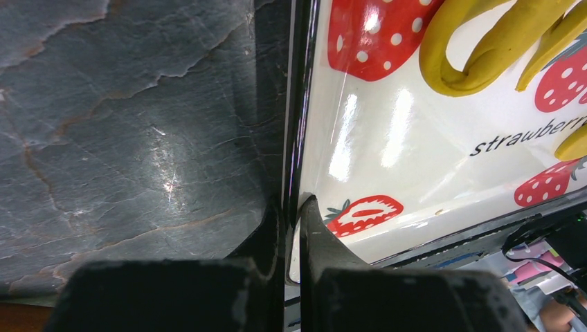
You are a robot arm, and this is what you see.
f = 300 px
Q: i need the depth for the tray seen at (387,138)
A. 10.5 inches
B. 5.5 inches
C. 20.2 inches
D. 38.6 inches
A: B
Q: How far away does pixel (238,136) sit from the point where this was shot?
A. 4.3 inches
B. 6.5 inches
C. 2.8 inches
A: A
Q: What's the straight distance from pixel (203,175) over to the tray seen at (387,138)?
A. 0.7 inches
B. 1.6 inches
C. 3.3 inches
A: C
Q: Checking: how far is pixel (562,269) from my camera right now?
A. 27.0 inches
B. 12.3 inches
C. 18.2 inches
D. 8.3 inches
A: C
Q: Estimate the distance from the camera to pixel (444,255).
A. 14.3 inches
B. 22.0 inches
A: A
